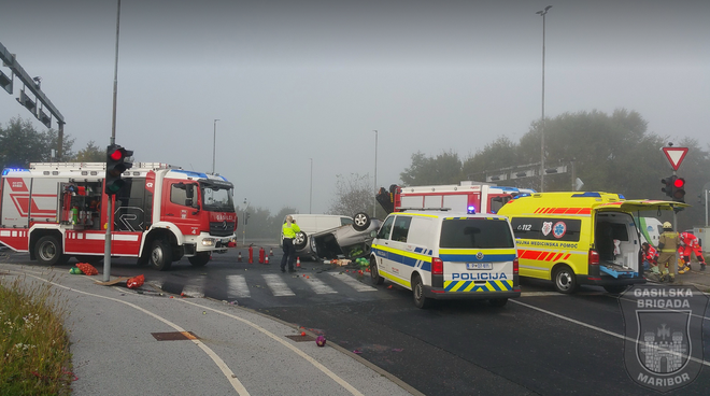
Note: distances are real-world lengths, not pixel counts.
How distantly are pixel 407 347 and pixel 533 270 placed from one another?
6.66 meters

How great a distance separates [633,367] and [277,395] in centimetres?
422

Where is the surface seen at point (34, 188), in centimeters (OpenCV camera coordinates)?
(-1068, -31, 1661)

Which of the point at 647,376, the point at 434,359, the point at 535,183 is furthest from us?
the point at 535,183

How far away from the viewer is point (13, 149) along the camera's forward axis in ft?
129

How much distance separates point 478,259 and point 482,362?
126 inches

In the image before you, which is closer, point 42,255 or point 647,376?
point 647,376

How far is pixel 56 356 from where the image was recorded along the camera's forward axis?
18.1 ft

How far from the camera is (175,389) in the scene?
5.14 meters

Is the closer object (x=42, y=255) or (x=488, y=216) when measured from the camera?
(x=488, y=216)

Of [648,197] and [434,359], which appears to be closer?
[434,359]

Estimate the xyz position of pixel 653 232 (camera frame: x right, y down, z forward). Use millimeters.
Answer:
(15508, 1816, 25859)

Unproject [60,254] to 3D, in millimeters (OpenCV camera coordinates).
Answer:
(-9660, 1854, 16344)

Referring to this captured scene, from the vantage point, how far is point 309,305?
1062cm

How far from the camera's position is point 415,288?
10.3 m

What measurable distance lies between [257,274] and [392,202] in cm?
1021

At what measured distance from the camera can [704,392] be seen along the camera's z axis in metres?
5.48

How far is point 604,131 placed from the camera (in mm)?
48875

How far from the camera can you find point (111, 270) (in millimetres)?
15523

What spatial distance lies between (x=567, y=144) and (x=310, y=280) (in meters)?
42.6

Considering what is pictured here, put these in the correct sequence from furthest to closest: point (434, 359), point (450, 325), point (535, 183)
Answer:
point (535, 183), point (450, 325), point (434, 359)

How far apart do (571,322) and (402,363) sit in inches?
161

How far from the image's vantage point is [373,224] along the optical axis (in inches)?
736
